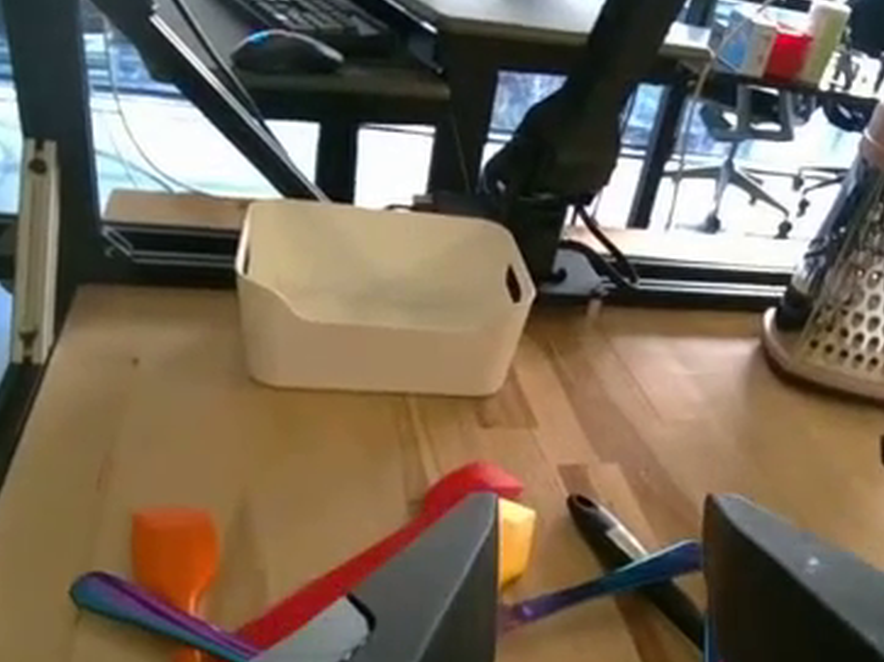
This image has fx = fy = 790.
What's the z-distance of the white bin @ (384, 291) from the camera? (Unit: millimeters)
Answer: 634 mm
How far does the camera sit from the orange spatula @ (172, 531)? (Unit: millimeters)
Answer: 403 mm
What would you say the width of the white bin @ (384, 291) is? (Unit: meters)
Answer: 0.189 m
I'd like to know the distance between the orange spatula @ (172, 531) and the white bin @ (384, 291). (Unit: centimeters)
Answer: 28.4 cm
